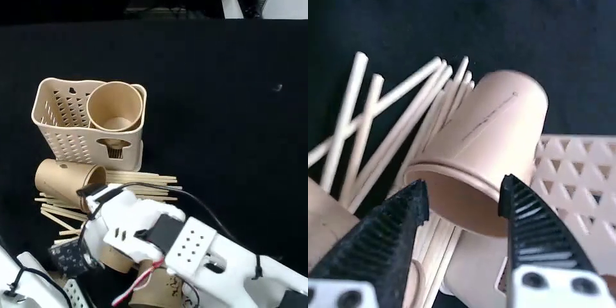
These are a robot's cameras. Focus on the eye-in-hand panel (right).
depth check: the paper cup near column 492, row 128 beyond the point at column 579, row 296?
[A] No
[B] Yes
[B]
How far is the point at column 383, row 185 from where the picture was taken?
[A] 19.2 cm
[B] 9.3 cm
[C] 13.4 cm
[A]
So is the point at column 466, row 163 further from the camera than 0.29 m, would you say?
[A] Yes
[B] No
[B]
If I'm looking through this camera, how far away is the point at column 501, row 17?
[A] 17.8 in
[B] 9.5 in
[B]
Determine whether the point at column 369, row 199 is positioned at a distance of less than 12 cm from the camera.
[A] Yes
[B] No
[B]
